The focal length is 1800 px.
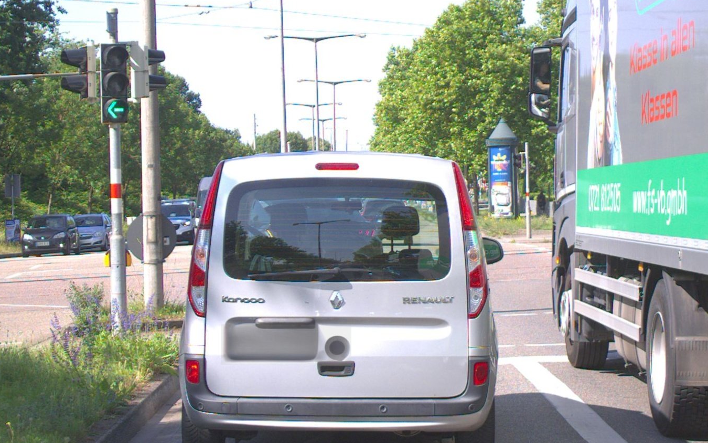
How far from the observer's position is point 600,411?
1296 cm

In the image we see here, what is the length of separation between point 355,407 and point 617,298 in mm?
5841

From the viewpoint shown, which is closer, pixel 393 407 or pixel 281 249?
pixel 393 407

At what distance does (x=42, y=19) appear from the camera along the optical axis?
7486 centimetres

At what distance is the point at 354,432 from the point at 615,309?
6480 mm

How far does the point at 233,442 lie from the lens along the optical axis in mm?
9757

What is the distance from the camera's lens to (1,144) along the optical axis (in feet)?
221

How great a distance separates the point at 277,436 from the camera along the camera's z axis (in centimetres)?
924

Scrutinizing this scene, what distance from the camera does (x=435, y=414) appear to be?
921 cm

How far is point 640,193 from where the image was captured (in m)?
12.9

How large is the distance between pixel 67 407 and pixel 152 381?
6.50 feet

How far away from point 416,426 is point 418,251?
35.6 inches

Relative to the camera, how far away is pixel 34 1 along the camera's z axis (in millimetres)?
72268

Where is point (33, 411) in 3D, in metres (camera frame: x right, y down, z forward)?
(-1.91, 1.13, 10.74)

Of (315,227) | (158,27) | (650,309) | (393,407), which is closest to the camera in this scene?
(393,407)

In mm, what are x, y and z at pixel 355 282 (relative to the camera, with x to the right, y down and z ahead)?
(7, 313, 9267)

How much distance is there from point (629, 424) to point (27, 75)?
57.5m

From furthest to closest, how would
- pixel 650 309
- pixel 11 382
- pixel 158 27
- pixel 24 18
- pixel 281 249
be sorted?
pixel 24 18 > pixel 158 27 > pixel 650 309 > pixel 11 382 > pixel 281 249

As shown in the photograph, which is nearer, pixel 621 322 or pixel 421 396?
pixel 421 396

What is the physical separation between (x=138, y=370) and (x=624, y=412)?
351 cm

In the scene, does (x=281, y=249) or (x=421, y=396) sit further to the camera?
(x=281, y=249)

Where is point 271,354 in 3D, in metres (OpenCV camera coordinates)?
(-0.43, 0.68, 9.35)

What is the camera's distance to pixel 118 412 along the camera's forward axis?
37.0 feet
